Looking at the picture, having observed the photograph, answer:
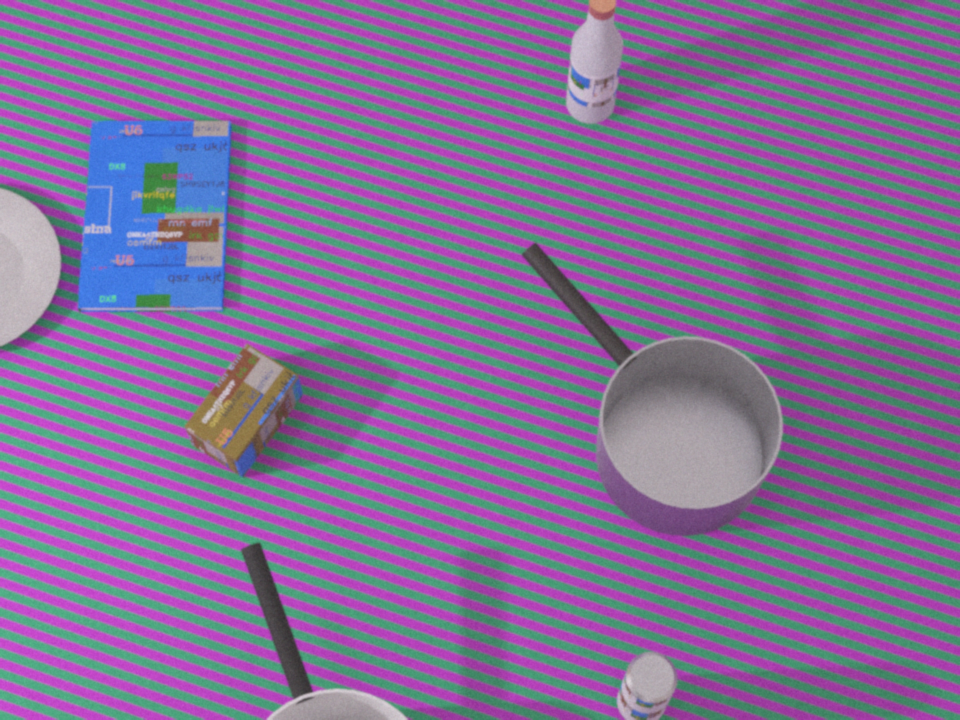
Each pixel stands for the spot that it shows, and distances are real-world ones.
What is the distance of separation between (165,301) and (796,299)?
747 mm

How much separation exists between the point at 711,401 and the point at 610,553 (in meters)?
0.218

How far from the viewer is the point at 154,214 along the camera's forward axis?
7.470 feet

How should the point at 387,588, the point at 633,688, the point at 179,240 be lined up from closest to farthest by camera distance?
the point at 633,688
the point at 387,588
the point at 179,240

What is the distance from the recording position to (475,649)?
6.884ft

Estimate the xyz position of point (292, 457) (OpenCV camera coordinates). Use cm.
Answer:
(-21.5, 11.2, 217.9)

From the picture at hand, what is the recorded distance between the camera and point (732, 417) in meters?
2.196

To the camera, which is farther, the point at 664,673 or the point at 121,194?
the point at 121,194

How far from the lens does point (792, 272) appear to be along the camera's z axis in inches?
89.30

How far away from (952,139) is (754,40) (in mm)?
274

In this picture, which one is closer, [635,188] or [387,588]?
[387,588]

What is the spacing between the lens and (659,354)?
2140 millimetres

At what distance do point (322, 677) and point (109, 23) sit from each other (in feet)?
2.886

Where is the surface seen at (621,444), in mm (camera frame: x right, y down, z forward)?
(163, 97, 2183)

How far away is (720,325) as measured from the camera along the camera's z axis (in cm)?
224.3

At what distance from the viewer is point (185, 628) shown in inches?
82.86

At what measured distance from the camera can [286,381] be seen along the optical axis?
2.142 m
